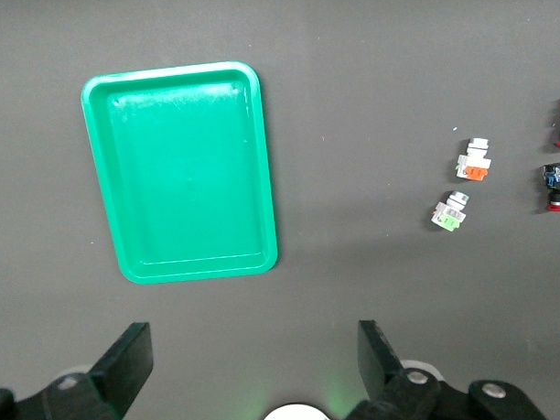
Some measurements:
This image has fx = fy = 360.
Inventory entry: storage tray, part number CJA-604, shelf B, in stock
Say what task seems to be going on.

Sorting or picking up small toy pieces

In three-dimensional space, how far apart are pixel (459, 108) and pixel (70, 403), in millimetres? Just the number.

604

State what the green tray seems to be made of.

It seems to be made of plastic.

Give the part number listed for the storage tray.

The part number is CJA-604.

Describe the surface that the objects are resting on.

A plain grey flat surface

